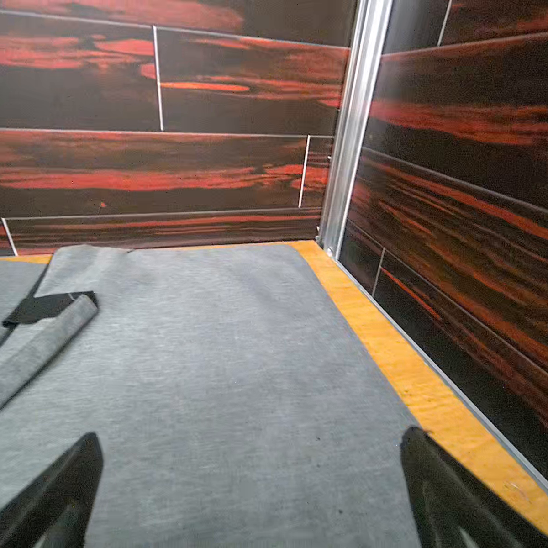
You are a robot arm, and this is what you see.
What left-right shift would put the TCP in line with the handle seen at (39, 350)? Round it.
15 centimetres left.
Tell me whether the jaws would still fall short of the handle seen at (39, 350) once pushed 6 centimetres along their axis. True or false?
True.
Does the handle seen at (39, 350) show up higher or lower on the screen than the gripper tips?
Higher.
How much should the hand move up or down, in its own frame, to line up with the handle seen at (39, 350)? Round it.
6 centimetres down.
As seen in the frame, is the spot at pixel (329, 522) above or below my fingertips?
Below.
